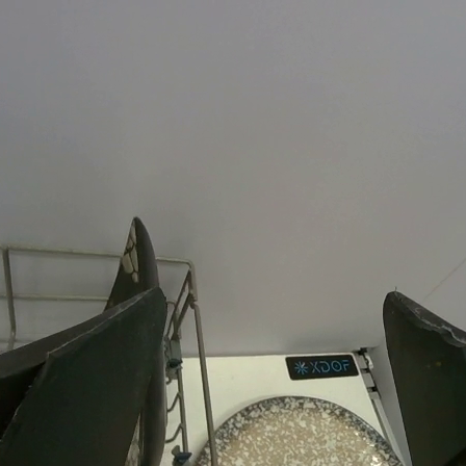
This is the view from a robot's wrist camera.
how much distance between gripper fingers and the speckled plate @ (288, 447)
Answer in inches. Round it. 15in
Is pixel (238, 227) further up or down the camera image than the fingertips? up
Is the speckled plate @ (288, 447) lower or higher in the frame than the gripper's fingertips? lower
